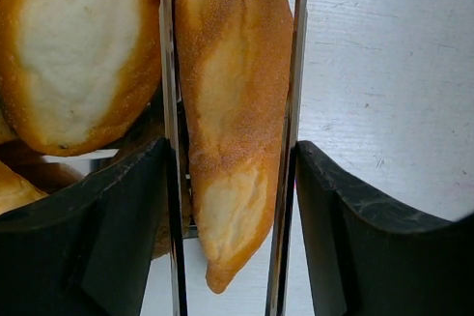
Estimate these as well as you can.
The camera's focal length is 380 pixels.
Operator: Excluding the object nearer the left edge of the view, which one remains, the long baguette or the oval roll?
[A] the oval roll
[B] the long baguette
Robot: [B] the long baguette
Operator: Knock the long baguette into the oval roll: which way does the oval roll go on camera, left or right?
[A] right
[B] left
Robot: [B] left
